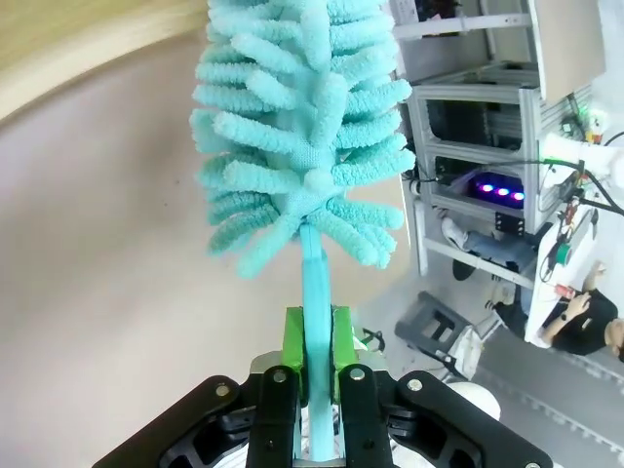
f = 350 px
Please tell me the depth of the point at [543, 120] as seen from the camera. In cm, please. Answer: The point at [543, 120] appears at a camera distance of 109.0 cm.
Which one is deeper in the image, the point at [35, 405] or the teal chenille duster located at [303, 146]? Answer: Comparing how far the teal chenille duster located at [303, 146] and the point at [35, 405] are from the camera, the farther is the point at [35, 405].
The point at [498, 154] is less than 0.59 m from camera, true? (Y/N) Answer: N.
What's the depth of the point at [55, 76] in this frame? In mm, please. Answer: The point at [55, 76] appears at a camera distance of 133 mm.
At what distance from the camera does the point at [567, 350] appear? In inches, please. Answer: The depth of the point at [567, 350] is 63.0 in.
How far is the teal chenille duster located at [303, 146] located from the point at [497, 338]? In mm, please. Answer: The estimated distance from the point at [497, 338] to the teal chenille duster located at [303, 146] is 3514 mm.
